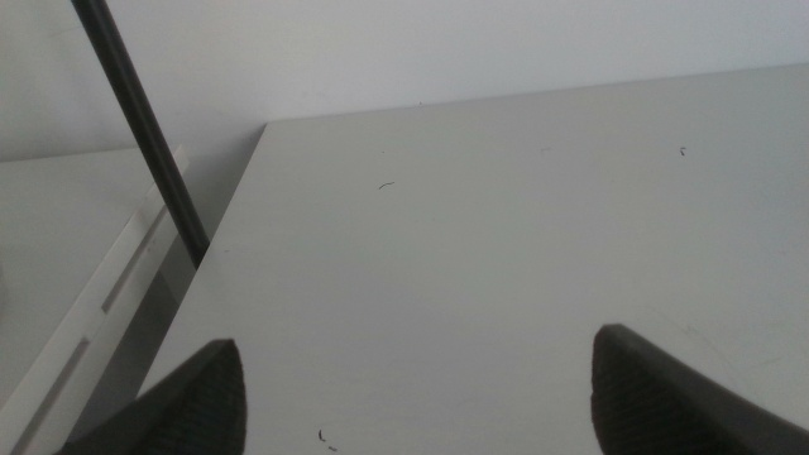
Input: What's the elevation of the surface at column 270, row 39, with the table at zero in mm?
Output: 96 mm
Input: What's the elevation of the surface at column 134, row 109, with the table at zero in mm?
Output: 126 mm
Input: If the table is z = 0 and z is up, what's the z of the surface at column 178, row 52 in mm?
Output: 94 mm
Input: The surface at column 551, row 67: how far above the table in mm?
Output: 33 mm
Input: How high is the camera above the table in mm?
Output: 271 mm
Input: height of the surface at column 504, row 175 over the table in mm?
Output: 0 mm
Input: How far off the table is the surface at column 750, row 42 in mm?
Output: 38 mm
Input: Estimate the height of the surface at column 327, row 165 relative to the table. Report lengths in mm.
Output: 0 mm
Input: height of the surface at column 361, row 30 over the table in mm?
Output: 94 mm
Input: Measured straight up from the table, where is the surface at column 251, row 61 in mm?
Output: 75 mm
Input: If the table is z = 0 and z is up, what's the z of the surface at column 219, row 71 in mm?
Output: 69 mm
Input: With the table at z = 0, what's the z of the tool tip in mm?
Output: 175 mm
